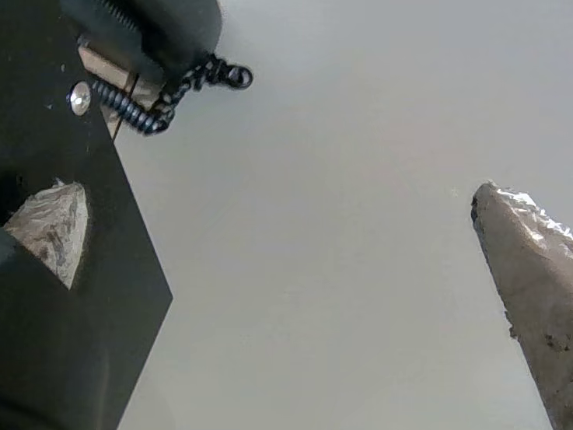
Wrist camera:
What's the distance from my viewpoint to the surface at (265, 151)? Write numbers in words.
thirteen inches
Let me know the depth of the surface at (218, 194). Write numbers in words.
fourteen inches
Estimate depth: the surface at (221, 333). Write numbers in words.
fourteen inches
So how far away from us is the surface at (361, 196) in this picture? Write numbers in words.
thirteen inches
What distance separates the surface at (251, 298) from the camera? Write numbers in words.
fourteen inches
